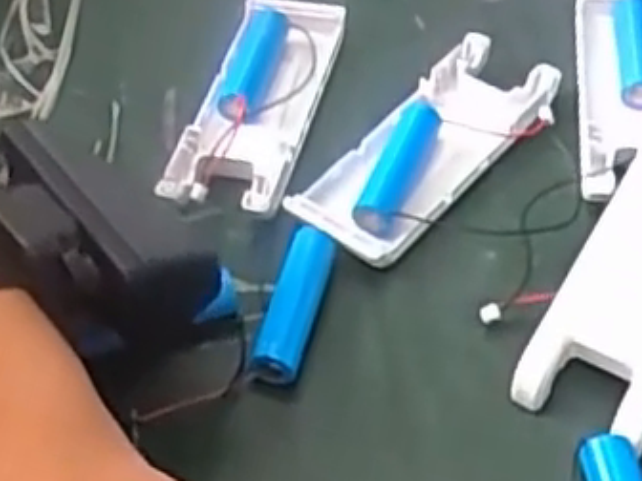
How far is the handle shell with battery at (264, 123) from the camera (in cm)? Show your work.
Edge pixels: (284, 0), (201, 203)
Real size ≈ 7.8 cm
Size in pixels = √((284 - 201)² + (203 - 0)²) = 219 px
Focal length ≈ 1200 px
Depth = focal length · real size / size in pixels = 1200 · 7.8 / 219 = 42.7 cm
